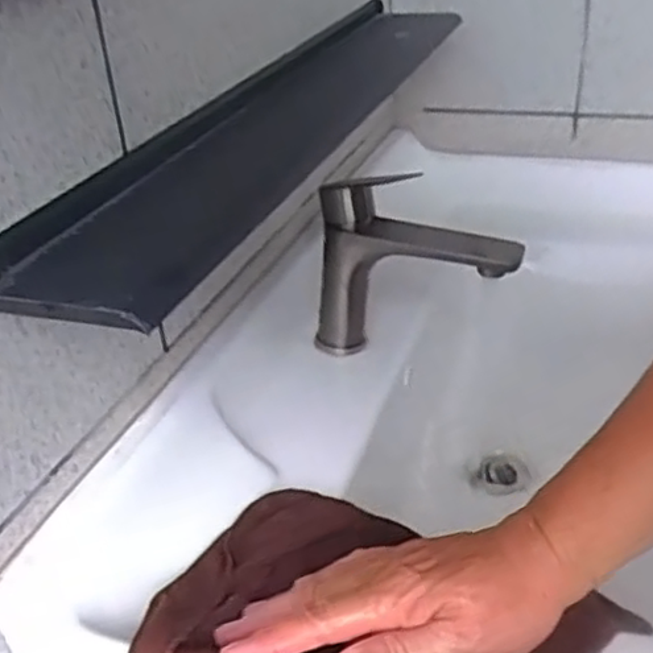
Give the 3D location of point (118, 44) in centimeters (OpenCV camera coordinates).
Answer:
(-12.5, -16.8, 51.0)

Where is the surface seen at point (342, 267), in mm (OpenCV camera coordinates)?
(13, -50, 712)

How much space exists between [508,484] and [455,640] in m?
0.396

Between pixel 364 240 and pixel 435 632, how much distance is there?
1.207 feet

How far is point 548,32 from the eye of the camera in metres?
0.955

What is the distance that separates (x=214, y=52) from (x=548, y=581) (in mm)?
426

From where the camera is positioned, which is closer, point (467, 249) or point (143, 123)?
point (143, 123)

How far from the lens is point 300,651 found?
41.2 centimetres

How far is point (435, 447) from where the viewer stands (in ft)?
2.758

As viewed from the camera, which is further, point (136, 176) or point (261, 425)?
point (261, 425)

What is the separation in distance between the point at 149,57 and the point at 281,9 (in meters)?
0.202

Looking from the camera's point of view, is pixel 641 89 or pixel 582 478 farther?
pixel 641 89

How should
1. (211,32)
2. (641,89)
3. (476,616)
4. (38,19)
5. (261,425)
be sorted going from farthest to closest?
(641,89) > (261,425) > (211,32) > (38,19) > (476,616)

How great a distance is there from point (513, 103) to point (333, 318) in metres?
0.435

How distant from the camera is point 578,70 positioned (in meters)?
0.976

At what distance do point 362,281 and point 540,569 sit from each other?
0.358 meters

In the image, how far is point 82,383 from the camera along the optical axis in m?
0.503

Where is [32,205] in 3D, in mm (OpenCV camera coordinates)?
(-154, -63, 442)

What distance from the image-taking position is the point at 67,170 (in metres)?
0.471

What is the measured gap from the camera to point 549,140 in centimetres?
102.8

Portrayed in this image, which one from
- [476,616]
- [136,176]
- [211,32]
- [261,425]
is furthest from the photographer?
[261,425]

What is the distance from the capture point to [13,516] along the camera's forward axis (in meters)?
0.452

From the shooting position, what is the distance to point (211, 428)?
0.590 meters
